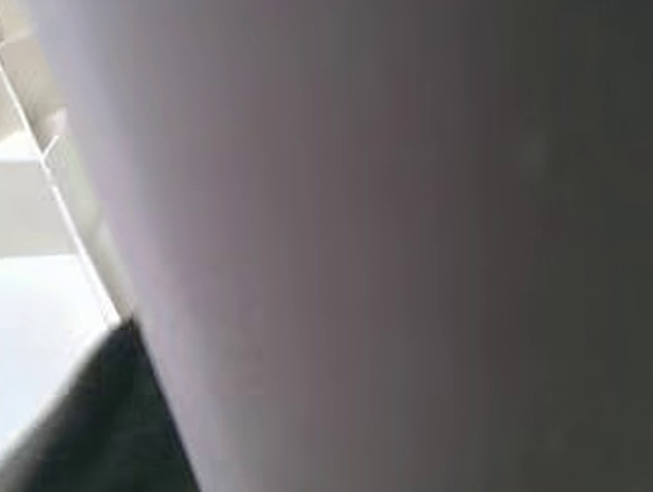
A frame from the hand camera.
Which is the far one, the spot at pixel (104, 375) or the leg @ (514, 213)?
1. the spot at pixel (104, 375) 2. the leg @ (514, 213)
1
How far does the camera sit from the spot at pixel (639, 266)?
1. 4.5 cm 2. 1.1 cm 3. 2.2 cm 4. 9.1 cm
1
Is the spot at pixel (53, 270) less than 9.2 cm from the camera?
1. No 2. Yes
1
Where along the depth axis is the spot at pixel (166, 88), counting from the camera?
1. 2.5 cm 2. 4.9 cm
2
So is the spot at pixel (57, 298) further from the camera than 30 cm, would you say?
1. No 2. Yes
1
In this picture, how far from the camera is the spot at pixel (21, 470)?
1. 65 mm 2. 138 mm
1
